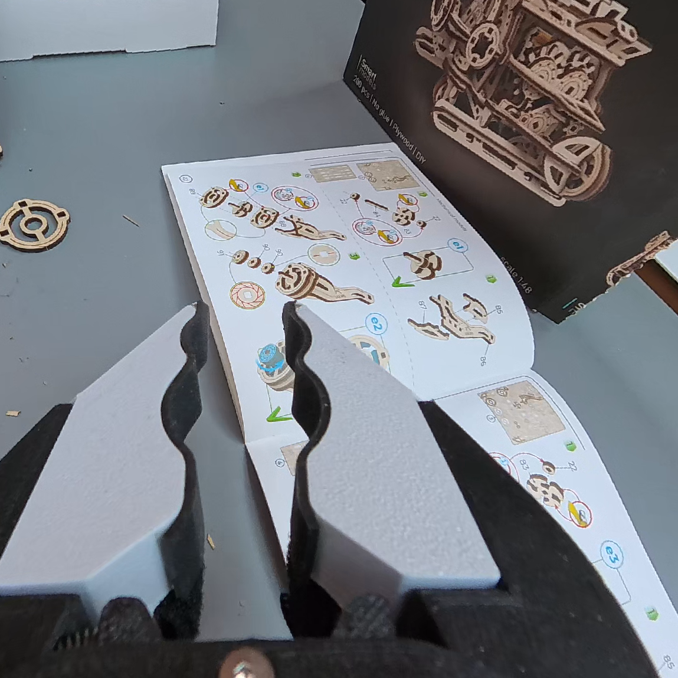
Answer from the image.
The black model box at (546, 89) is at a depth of 22cm.
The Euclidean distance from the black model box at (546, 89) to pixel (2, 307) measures 24cm.
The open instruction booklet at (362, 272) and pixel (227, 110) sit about 14cm from each other.
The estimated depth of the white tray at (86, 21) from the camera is 25cm.
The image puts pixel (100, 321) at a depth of 19cm.
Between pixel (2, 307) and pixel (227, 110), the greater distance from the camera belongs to pixel (227, 110).
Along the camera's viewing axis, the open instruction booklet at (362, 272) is 22cm out.
